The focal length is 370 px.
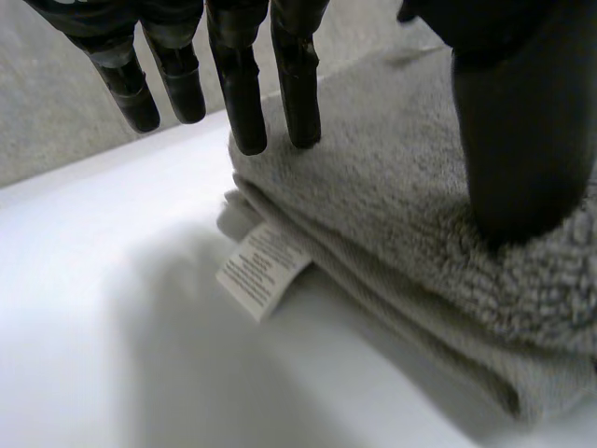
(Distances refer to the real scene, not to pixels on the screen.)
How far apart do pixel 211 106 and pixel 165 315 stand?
1.882 ft

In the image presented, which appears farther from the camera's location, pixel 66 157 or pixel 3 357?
pixel 66 157

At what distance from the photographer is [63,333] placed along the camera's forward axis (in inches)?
6.38

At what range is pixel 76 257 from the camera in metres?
0.230

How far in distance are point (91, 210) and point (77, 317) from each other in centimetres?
16.6

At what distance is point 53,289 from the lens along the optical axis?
199 mm

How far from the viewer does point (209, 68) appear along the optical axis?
64.1 cm

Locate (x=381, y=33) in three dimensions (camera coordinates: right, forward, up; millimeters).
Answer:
(192, 855, 456)

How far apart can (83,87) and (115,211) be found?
1.183 ft

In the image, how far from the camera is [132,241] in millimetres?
233

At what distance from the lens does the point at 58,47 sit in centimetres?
51.2

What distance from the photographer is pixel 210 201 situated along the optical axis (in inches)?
10.49

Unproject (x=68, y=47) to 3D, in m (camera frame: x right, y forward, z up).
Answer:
(-0.330, 0.518, 0.257)

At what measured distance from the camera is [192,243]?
0.697 feet

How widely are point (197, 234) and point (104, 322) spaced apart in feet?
0.241

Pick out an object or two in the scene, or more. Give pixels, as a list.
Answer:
- white label [262, 271]

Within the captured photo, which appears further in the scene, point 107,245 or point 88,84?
point 88,84

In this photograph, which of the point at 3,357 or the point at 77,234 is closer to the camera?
the point at 3,357
